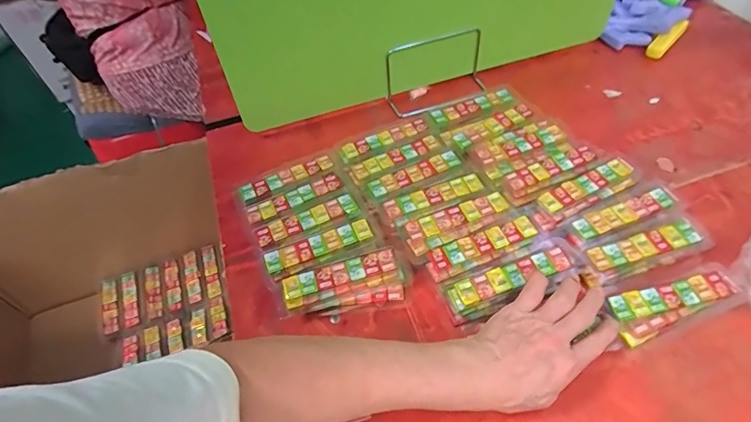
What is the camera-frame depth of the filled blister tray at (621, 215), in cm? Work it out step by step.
Edge pixels: (566, 235), (671, 192)
Actual size parallel to the image plane ~ 12.5 cm
Size in the image = sqrt((671 - 566)**2 + (235 - 192)**2) = 113 px
Focal length ~ 450 px
Depth = focal length * actual size / size in the image = 450 * 12.5 / 113 = 49.8 cm
